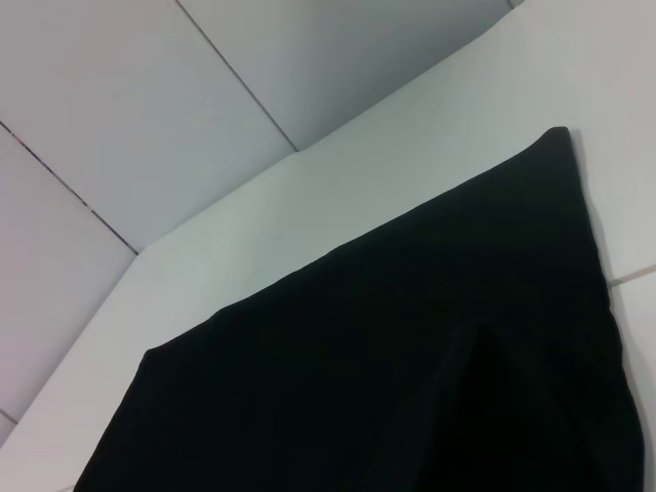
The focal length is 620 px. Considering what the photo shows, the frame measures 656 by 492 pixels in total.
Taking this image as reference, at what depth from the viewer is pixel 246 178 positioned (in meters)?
1.066

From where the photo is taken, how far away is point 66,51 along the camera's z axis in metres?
0.967

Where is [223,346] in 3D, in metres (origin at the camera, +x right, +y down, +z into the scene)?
(-0.110, 0.099, 0.625)

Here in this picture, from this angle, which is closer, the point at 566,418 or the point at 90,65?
the point at 566,418

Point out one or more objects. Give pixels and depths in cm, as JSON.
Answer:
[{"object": "black shirt", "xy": [410, 390], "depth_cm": 39.3}, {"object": "grey panelled wall", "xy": [206, 92], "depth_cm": 98.1}]

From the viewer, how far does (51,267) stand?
104.3 cm

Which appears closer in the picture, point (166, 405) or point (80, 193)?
point (166, 405)

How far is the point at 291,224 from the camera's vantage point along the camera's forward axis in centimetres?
77.4

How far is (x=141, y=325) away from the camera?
0.860 metres

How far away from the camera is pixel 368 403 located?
0.410 metres

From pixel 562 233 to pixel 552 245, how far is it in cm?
1.2

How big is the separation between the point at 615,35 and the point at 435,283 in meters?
0.324

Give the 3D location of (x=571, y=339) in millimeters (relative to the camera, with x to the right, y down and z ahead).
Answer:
(129, 50, 339)

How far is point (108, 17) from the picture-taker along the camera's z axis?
36.57 inches

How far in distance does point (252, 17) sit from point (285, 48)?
62 mm

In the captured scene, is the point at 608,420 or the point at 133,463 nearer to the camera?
the point at 608,420

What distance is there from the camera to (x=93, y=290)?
1.095m

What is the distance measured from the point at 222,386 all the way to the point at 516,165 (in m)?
0.320
